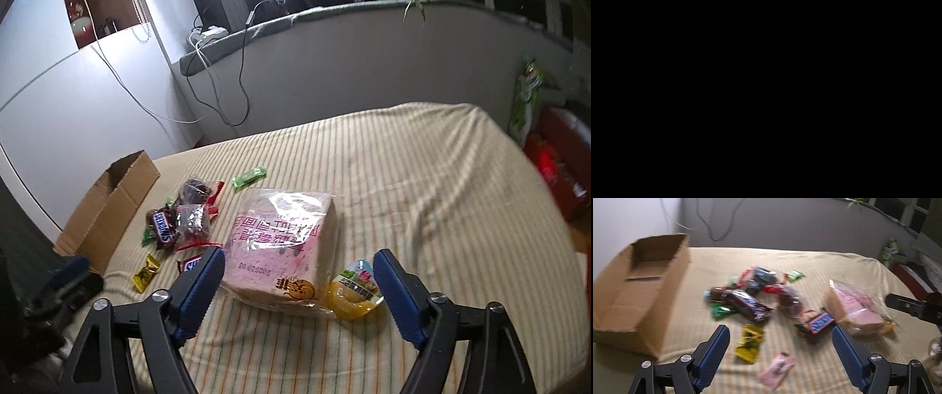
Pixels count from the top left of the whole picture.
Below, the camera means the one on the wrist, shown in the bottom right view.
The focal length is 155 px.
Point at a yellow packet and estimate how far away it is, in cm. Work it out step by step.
Location: (748, 343)
Edges: (739, 340), (760, 348)
Span in the image = √((760 − 739)² + (348 − 340)²) = 22 px
Physical span ≈ 2.6 cm
Depth = focal length × physical span / span in the image = 155 × 2.6 / 22 = 18.3 cm
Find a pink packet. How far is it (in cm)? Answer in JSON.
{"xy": [776, 369], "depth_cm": 15.8}
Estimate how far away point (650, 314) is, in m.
0.12
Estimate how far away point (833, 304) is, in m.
0.24
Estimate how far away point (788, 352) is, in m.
0.18
